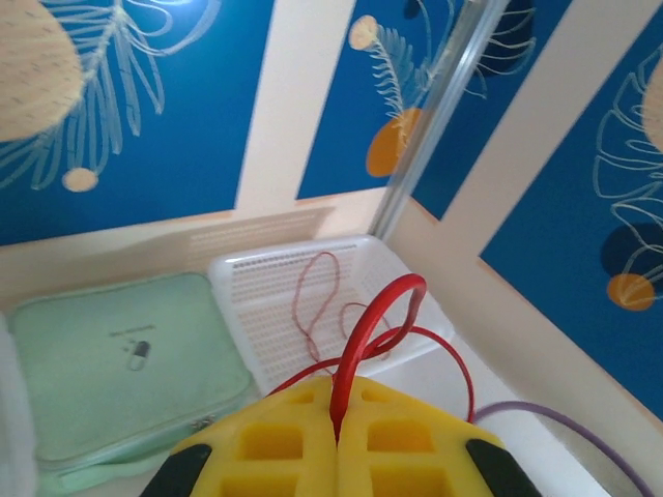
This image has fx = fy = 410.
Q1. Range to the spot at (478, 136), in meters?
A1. Roughly 0.774m from the viewpoint.

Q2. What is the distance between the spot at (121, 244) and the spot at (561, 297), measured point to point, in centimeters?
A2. Roughly 73.3cm.

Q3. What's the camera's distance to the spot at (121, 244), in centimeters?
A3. Close to 60.8cm.

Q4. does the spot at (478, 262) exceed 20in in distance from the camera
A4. Yes

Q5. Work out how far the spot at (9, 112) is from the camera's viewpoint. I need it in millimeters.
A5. 416mm.

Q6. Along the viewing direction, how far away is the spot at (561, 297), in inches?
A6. About 28.0in from the camera.

